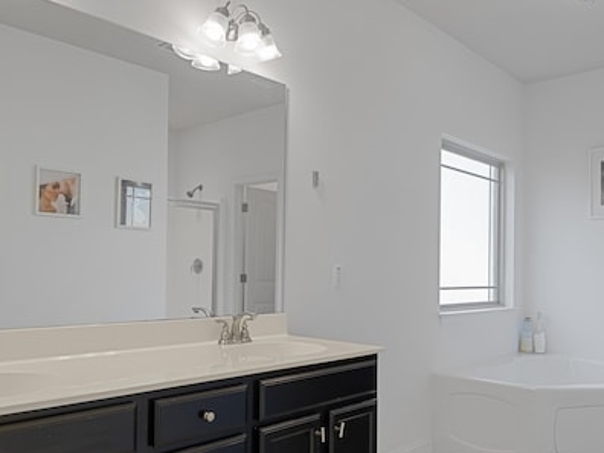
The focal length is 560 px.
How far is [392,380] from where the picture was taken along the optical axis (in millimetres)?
3198

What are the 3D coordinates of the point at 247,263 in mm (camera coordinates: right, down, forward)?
(-243, 169, 2510)

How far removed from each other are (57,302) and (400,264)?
203cm

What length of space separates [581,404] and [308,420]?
1.96m

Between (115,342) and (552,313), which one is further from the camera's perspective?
(552,313)

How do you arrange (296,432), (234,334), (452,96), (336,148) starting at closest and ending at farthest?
1. (296,432)
2. (234,334)
3. (336,148)
4. (452,96)

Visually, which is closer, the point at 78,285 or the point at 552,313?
the point at 78,285

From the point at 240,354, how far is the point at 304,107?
1282mm

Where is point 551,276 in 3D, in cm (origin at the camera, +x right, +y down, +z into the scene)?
(202, 42, 452)

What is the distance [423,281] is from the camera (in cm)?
350

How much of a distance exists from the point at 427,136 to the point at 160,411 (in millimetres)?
2673

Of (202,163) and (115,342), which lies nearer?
(115,342)

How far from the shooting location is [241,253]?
2494 millimetres

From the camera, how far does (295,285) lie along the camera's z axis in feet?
8.75

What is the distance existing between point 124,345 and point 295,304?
89 centimetres

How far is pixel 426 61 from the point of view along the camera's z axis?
3.64 m

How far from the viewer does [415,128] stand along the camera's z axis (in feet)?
11.6

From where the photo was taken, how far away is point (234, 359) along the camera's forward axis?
1.97 metres

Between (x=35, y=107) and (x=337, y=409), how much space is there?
1472mm

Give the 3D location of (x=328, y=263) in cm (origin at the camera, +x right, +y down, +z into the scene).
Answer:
(14, 19, 286)

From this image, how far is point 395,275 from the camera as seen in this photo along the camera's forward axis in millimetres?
3282

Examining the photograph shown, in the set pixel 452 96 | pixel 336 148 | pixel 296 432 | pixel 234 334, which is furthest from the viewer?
pixel 452 96

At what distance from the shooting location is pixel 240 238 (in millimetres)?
2489
